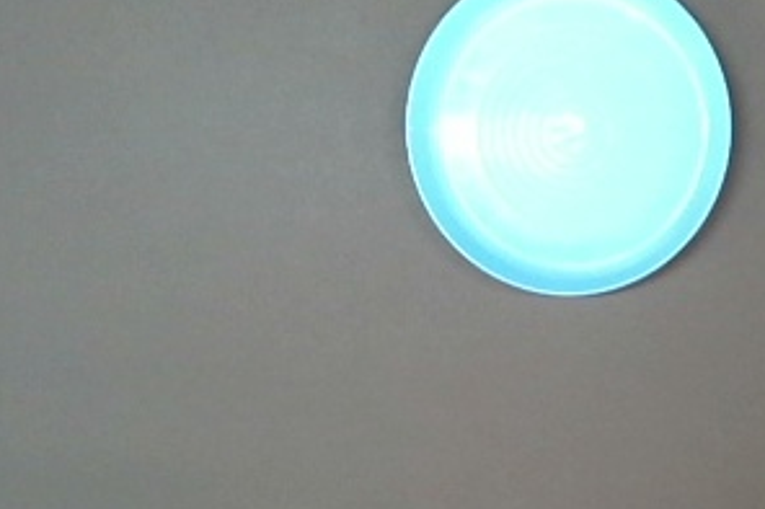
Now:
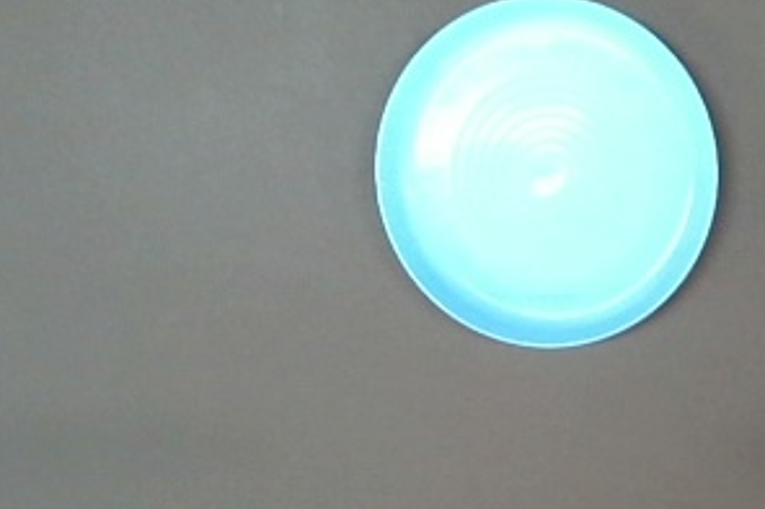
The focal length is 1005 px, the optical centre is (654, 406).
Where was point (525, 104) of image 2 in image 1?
[548, 63]
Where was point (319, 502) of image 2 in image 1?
[346, 450]
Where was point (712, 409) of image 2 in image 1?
[725, 357]
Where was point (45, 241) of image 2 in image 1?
[91, 198]
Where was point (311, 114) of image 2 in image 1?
[345, 75]
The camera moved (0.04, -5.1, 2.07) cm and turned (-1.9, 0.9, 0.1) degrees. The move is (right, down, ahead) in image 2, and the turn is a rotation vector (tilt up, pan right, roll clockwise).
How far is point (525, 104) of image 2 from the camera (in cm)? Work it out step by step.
Same point in image 1: (548, 63)
Lens distortion: small
Corrected for the turn = (548, 63) rotated by (1.9, -0.9, -0.1) degrees = (530, 25)
Shift in y = 25 - 104 = -79 px
Pixels from centre = 25 - 406 = -381 px
Depth = (focal length * move down - pixels from centre * move ahead) / shift = (1005 * (-5.1) - (-381) * 2.07) / (-79) = (-5125.5 - (-788.67)) / (-79) = -4336.83 / (-79) = 54.9 cm
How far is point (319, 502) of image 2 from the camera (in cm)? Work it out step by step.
Same point in image 1: (346, 450)
Lens distortion: small
Corrected for the turn = (346, 450) rotated by (1.9, -0.9, -0.1) degrees = (329, 417)
Shift in y = 417 - 502 = -85 px
Pixels from centre = 417 - 406 = 11 px
Depth = (focal length * move down - pixels from centre * move ahead) / shift = (1005 * (-5.1) - 11 * 2.07) / (-85) = (-5125.5 - 22.77) / (-85) = -5148.27 / (-85) = 60.6 cm
